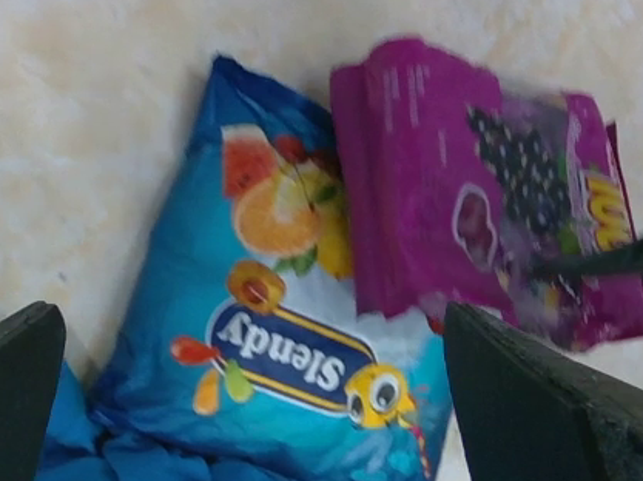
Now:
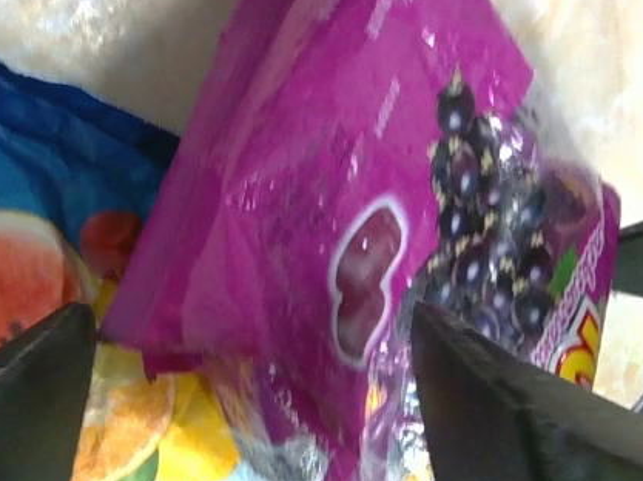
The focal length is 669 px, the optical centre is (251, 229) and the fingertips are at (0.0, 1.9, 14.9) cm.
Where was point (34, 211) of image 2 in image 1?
[253, 129]
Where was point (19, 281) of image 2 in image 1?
[246, 159]
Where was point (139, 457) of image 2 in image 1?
[307, 246]
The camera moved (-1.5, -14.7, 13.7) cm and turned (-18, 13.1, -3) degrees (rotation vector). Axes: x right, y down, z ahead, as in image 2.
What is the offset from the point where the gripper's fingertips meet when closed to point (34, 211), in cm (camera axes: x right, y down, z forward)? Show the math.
Match in image 1: (253, 129)
Lens distortion: small
With the camera's turn undone = (253, 129) rotated by (18, -13.1, 3) degrees = (100, -116)
Shift in y = -116 − 211 = -327 px
Pixels from centre = -116 − 229 = -345 px
Depth = (focal length × move down − pixels from centre × move ahead) / shift = (669 × (-14.7) − (-345) × 13.7) / (-327) = (-9834.3 − (-4726.5)) / (-327) = -5107.8 / (-327) = 15.6 cm
Right of the camera = (x − centre x) × depth / focal length = (34 − 251) × 15.6 / 669 = -5.1 cm
Down from the camera = (y − centre y) × depth / focal length = (211 − 229) × 15.6 / 669 = -0.4 cm
From the fingertips = (right, down, depth) − fingertips = (-5.1, -0.4, 15.6) − (0.0, 1.9, 14.9) = (-5.1, -2.3, 0.7) cm
Would the fingertips close on that exact spot? no
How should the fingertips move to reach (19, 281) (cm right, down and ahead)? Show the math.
Match in image 1: (246, 159)
Lens distortion: small
With the camera's turn undone = (246, 159) rotated by (18, -13.1, 3) degrees = (91, -80)
Shift in y = -80 − 281 = -361 px
Pixels from centre = -80 − 229 = -309 px
Depth = (focal length × move down − pixels from centre × move ahead) / shift = (669 × (-14.7) − (-309) × 13.7) / (-361) = (-9834.3 − (-4233.3)) / (-361) = -5601 / (-361) = 15.5 cm
Right of the camera = (x − centre x) × depth / focal length = (19 − 251) × 15.5 / 669 = -5.4 cm
Down from the camera = (y − centre y) × depth / focal length = (281 − 229) × 15.5 / 669 = 1.2 cm
From the fingertips = (right, down, depth) − fingertips = (-5.4, 1.2, 15.5) − (0.0, 1.9, 14.9) = (-5.4, -0.7, 0.6) cm
Would the fingertips close on that exact spot? no
